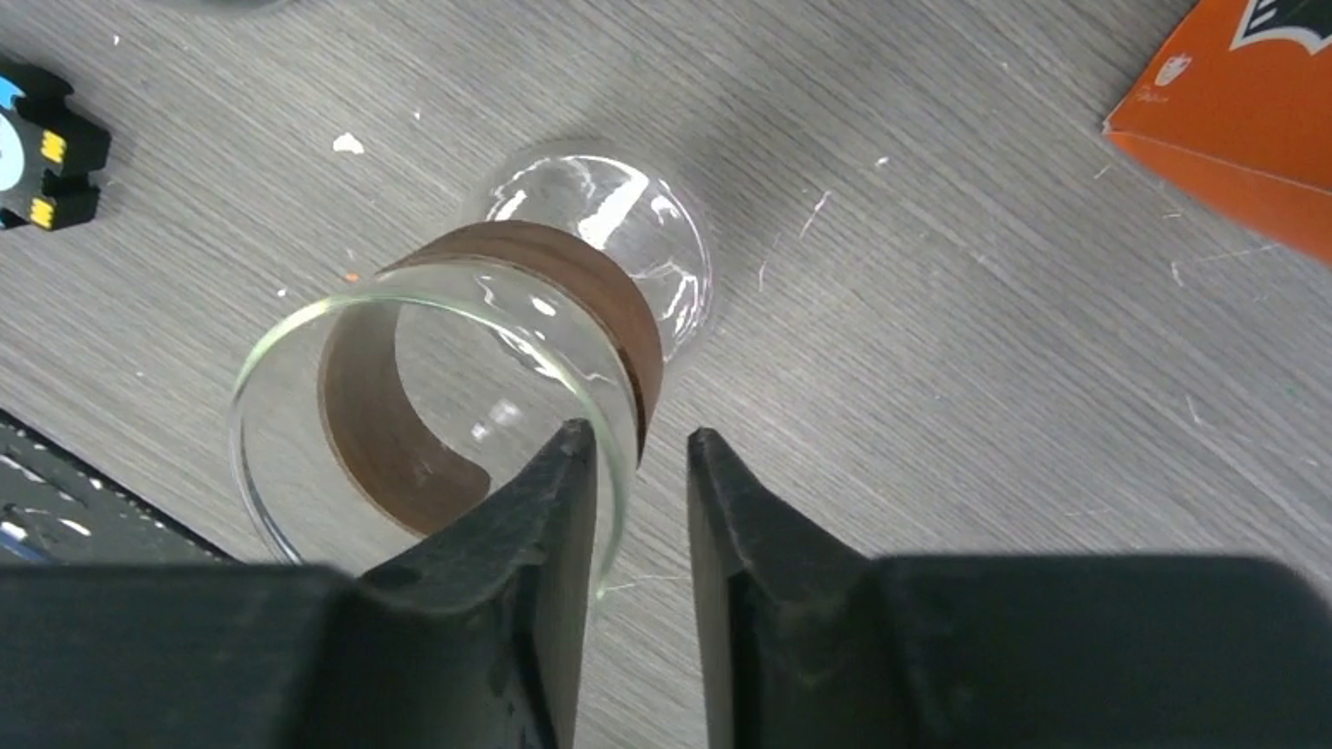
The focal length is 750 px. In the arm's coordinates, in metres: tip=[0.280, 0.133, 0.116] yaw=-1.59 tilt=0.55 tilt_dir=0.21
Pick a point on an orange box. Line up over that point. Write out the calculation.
Orange box: pixel (1253, 117)
Going straight down, the gripper lands at: (639, 439)
Error right in the image: about 0.123 m
Error up in the image: about 0.062 m
Image right, in the arm's axes = (cos(yaw), sin(yaw)) = (cos(-1.59), sin(-1.59)) = (-0.019, -1.000)
Image up, in the arm's axes = (-sin(yaw), cos(yaw)) = (1.000, -0.019)
Move = error right * image right + error up * image up = 0.123 * (-0.019, -1.000) + 0.062 * (1.000, -0.019) = (0.060, -0.124) m
Target = tip + move = (0.280, 0.133) + (0.060, -0.124) = (0.340, 0.009) m
Distance to move = sqrt(0.060^2 + (-0.124)^2) = 0.138 m
Lined up already (within 0.02 m)? 0.138 >= 0.02, so no
